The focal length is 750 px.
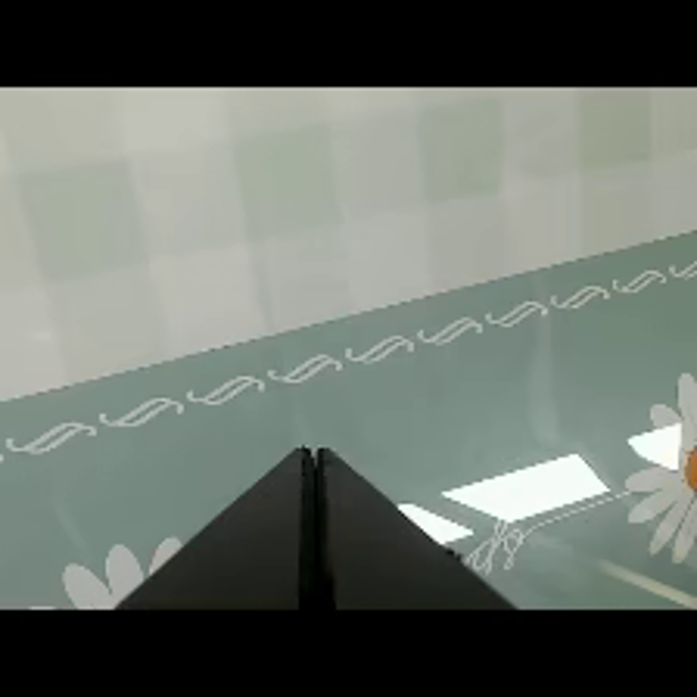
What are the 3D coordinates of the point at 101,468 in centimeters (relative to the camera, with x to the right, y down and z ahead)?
(-8.9, 4.3, 29.8)

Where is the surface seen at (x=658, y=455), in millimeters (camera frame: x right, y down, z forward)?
(180, 51, 403)

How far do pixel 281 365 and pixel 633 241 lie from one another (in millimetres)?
183

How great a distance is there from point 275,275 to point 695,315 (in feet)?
0.75

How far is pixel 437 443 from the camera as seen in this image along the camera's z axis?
1.150 ft

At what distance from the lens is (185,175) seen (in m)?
0.28

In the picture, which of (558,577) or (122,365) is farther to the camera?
(558,577)

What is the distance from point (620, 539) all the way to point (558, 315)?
0.14 meters

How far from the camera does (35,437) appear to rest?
0.29 m

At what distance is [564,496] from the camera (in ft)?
1.27

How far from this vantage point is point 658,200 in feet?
1.18

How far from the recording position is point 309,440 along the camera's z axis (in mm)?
327

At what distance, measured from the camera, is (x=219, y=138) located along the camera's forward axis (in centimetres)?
28.0

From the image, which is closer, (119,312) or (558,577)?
(119,312)

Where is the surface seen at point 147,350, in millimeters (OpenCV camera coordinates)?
(-69, -4, 292)

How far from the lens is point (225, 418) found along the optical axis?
31.1 centimetres

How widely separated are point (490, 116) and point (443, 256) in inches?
2.43

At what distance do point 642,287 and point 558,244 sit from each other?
0.06m

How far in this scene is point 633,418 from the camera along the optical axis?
0.39 meters

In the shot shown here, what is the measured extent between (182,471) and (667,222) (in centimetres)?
25.8
